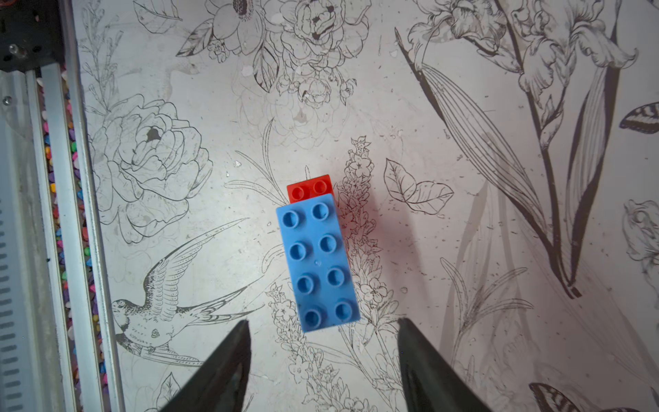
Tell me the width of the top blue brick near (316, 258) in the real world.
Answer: 3.1cm
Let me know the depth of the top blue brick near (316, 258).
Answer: 12.2cm
